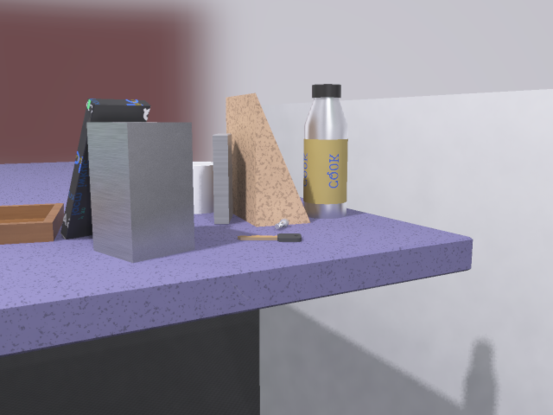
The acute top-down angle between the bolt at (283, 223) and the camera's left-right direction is 69 degrees.
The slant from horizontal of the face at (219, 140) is 89 degrees.
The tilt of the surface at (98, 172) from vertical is 0 degrees.
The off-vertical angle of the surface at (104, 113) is 28 degrees.
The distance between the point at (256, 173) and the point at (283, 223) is 2.1in.
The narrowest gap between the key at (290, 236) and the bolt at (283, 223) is 1.0in.
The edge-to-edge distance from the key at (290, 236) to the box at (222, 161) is 2.6in.
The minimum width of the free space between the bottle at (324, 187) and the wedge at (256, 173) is 0.4in.
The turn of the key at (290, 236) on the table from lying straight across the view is 0 degrees.
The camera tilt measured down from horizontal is 9 degrees.
